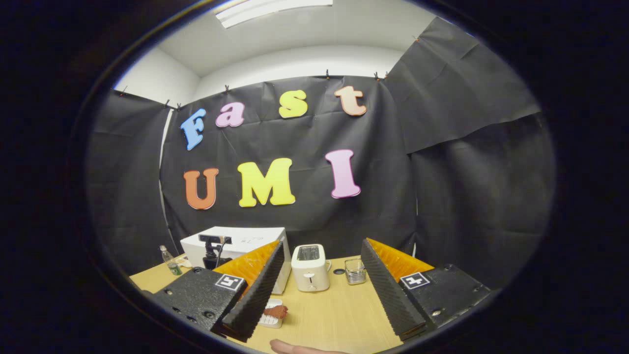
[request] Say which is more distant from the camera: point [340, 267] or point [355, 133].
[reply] point [355, 133]
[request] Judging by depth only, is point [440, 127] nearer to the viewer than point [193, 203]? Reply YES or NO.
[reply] YES
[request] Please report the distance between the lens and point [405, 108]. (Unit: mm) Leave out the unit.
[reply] 781
